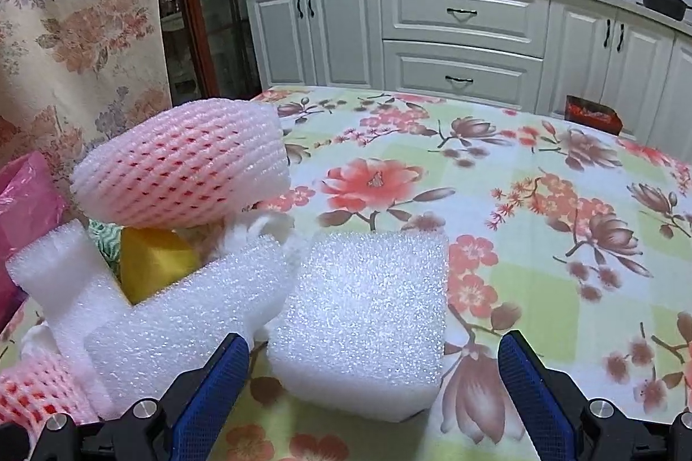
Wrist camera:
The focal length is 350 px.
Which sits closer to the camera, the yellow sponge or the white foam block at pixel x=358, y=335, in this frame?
the white foam block

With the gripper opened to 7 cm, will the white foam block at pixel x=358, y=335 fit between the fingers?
yes

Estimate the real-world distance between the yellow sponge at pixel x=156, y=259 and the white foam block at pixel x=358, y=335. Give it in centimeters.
11.0 cm

